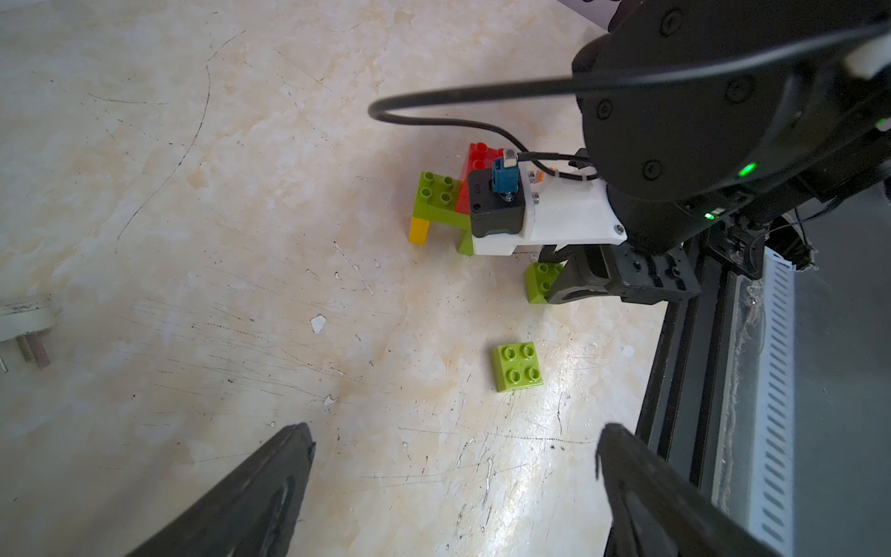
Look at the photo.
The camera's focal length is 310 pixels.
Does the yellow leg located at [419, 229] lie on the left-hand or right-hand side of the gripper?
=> The side of the gripper that the yellow leg located at [419, 229] is on is the left.
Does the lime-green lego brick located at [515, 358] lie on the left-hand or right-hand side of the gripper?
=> The side of the gripper that the lime-green lego brick located at [515, 358] is on is the right.
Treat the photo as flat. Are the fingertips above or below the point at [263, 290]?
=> In the photo, the fingertips are below the point at [263, 290].
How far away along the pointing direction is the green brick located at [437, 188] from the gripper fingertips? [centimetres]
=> To be level with the green brick located at [437, 188], the gripper must still advance 18.8cm.
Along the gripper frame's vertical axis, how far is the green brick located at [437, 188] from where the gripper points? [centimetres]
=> In the end effector's frame, the vertical correction needed to align with the green brick located at [437, 188] is 2.8cm up.
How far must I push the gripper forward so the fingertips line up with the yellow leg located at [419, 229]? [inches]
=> In the pointing direction, the distance still to close between the jaws and the yellow leg located at [419, 229] is 7.8in.
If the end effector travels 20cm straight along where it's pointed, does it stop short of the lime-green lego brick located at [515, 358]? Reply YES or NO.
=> NO
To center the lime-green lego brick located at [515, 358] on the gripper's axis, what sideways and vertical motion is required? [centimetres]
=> To center the lime-green lego brick located at [515, 358] on the tool axis, the gripper moves 5.2cm right and 8.0cm down.
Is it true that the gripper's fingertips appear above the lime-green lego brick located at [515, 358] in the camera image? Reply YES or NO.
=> NO.
